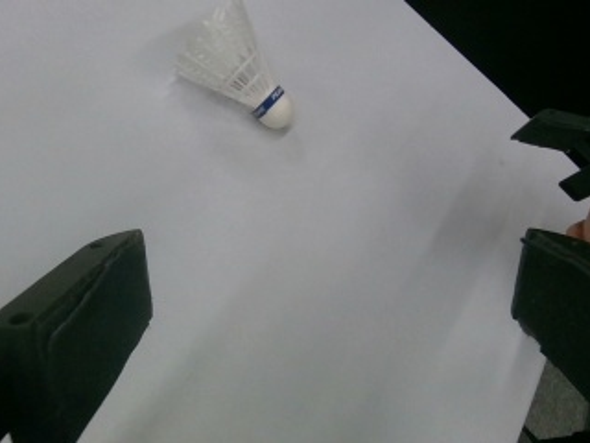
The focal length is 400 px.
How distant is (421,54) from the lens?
0.378m

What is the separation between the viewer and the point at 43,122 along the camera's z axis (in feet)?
0.746

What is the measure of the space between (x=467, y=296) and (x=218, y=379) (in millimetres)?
188

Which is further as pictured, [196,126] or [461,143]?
[461,143]

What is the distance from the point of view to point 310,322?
0.242 meters

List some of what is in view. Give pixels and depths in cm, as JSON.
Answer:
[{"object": "shuttlecock", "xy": [242, 71], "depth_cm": 25.1}]

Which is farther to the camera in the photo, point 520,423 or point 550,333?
point 520,423

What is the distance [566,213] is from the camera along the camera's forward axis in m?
0.371

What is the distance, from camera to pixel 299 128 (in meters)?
0.294

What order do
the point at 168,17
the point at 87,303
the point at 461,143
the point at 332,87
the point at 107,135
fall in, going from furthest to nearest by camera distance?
the point at 461,143 → the point at 332,87 → the point at 168,17 → the point at 107,135 → the point at 87,303

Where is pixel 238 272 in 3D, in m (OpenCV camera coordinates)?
(-0.033, 0.030, 0.237)

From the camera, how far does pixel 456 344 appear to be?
27.4 cm

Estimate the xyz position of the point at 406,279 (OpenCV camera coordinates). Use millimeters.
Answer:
(77, 40, 279)

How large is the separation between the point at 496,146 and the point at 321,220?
0.674 feet

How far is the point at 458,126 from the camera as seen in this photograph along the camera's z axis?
359 millimetres

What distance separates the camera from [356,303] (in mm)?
258

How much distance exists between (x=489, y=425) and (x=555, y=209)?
0.694 feet

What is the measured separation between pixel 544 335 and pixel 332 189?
0.700ft
